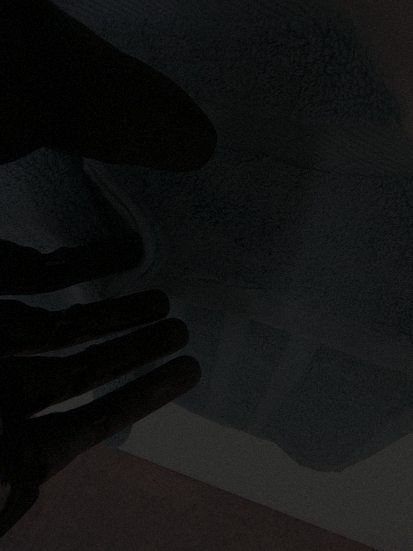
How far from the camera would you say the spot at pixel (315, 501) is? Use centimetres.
Its depth is about 41.7 cm.
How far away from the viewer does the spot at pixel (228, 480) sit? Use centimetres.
The camera is 47.0 cm from the spot at pixel (228, 480).
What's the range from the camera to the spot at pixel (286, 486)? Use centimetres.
Somewhere near 41.3 cm.
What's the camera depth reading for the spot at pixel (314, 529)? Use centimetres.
I'd say 47.9 cm.
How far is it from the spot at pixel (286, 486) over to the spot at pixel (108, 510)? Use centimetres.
27.2 cm or so.
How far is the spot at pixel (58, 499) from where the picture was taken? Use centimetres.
Roughly 50.4 cm from the viewpoint.
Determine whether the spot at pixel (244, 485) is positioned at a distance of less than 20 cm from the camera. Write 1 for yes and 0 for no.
0
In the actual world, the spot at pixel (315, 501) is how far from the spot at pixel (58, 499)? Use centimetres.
Roughly 37.5 cm in a straight line.
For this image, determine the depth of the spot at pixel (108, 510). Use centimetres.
It's roughly 49.5 cm from the lens.
